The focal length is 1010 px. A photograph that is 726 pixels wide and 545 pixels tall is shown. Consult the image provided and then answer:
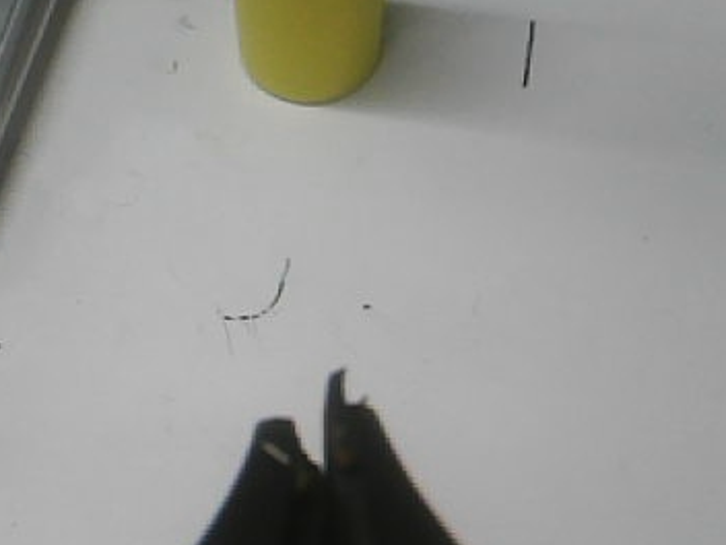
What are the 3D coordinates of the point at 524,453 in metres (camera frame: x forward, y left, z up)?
(0.376, -0.058, -0.065)

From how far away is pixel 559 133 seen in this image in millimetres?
440

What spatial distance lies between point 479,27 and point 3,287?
0.784ft

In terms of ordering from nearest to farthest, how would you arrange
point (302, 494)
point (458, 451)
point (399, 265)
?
point (302, 494) < point (458, 451) < point (399, 265)

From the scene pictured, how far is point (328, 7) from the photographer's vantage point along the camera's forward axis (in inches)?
15.17

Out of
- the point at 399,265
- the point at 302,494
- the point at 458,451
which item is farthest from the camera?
the point at 399,265

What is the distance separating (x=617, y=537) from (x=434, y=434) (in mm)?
71

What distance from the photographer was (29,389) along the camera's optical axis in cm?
37.9

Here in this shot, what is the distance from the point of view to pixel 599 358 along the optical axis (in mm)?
394

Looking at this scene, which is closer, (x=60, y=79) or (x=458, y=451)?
(x=458, y=451)

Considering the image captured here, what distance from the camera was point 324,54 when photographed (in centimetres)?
41.2

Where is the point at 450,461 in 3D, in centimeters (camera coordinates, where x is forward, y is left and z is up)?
(37.4, -3.1, -6.8)

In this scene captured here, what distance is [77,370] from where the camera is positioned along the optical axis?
383 millimetres

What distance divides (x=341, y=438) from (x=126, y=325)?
0.951 ft

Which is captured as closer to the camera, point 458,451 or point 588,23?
point 458,451

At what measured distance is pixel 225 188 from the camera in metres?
0.42

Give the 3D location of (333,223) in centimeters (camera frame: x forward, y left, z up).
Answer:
(41.6, 1.2, 2.0)

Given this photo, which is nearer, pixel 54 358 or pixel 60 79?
pixel 54 358

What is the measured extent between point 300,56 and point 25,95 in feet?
0.41

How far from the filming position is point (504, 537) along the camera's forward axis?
1.189ft

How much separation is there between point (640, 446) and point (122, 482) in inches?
7.35

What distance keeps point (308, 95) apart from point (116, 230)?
10.1cm

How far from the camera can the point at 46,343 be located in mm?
387
